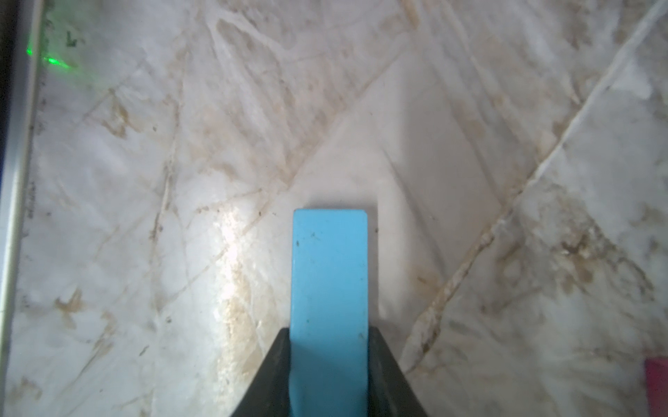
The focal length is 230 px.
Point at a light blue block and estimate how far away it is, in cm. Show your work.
Position in the image: (330, 264)
Edges: (291, 313), (368, 313)
Size in pixels = 368 - 291 = 77 px
True size ≈ 2.8 cm
Distance from the camera = focal length * true size / size in pixels = 230 * 2.8 / 77 = 8.4 cm
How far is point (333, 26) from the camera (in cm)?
11.1
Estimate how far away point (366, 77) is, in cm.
10.8
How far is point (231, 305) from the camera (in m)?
0.099
